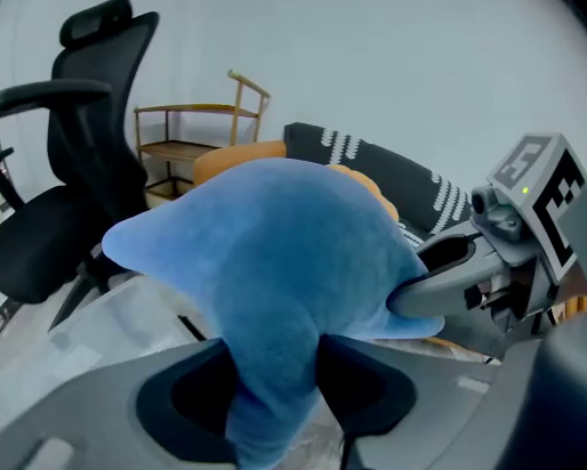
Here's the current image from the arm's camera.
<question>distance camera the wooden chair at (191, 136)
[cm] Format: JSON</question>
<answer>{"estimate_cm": 95.8}</answer>
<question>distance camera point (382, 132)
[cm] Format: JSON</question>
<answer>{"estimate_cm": 77.0}</answer>
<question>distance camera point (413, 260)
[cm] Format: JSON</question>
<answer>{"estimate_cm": 13.2}</answer>
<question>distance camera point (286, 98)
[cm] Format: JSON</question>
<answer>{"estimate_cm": 79.9}</answer>
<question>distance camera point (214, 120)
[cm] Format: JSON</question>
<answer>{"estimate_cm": 90.5}</answer>
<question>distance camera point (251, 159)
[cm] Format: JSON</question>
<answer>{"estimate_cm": 54.3}</answer>
